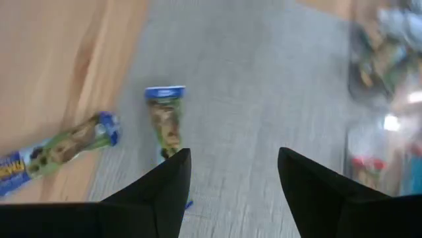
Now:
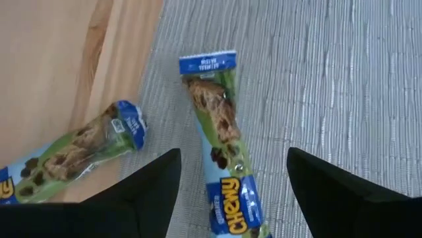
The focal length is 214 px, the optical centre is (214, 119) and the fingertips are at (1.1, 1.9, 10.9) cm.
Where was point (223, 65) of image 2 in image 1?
[174, 95]
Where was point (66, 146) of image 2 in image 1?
[64, 140]
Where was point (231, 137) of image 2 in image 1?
[174, 143]
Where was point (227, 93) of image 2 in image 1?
[175, 114]
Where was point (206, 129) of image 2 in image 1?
[159, 136]
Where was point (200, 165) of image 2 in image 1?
[153, 158]
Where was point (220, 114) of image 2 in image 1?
[169, 127]
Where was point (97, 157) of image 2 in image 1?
[85, 149]
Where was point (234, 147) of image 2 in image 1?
[175, 148]
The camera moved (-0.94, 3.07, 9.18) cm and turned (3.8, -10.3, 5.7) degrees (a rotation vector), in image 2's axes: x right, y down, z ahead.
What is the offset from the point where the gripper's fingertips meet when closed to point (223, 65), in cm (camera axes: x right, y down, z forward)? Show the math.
Same point in image 1: (174, 95)
Lens distortion: small
Corrected for the turn = (174, 95) rotated by (-3.8, 10.3, -5.7) degrees = (212, 112)
Disparity in y = 112 - 65 = 47 px
Pixels from centre = 112 - 119 = -7 px
Depth = (focal length * move down - pixels from centre * move ahead) / disparity = (214 * 3.07 - (-7) * 9.18) / 47 = (656.98 - (-64.26)) / 47 = 721.24 / 47 = 15.3 cm
Right of the camera = (x - centre x) * depth / focal length = (223 - 214) * 15.3 / 214 = 0.6 cm
Down from the camera = (y - centre y) * depth / focal length = (65 - 119) * 15.3 / 214 = -3.9 cm
Offset = (right, down, depth) - fingertips = (0.6, -3.9, 15.3) - (1.1, 1.9, 10.9) = (-0.5, -5.8, 4.4) cm
Would closing now pinch that exact spot? no
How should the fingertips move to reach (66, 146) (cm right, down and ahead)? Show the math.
Same point in image 1: (64, 140)
Lens distortion: small
Corrected for the turn = (64, 140) rotated by (-3.8, 10.3, -5.7) degrees = (117, 163)
Disparity in x = 117 - 66 = 51 px
Pixels from centre = 117 - 214 = -97 px
Depth = (focal length * move right - pixels from centre * move ahead) / disparity = (214 * (-0.94) - (-97) * 9.18) / 51 = (-201.16 - (-890.46)) / 51 = 689.3 / 51 = 13.5 cm
Right of the camera = (x - centre x) * depth / focal length = (66 - 214) * 13.5 / 214 = -9.3 cm
Down from the camera = (y - centre y) * depth / focal length = (146 - 119) * 13.5 / 214 = 1.7 cm
Offset = (right, down, depth) - fingertips = (-9.3, 1.7, 13.5) - (1.1, 1.9, 10.9) = (-10.4, -0.2, 2.6) cm
Would closing now pinch that exact spot? no
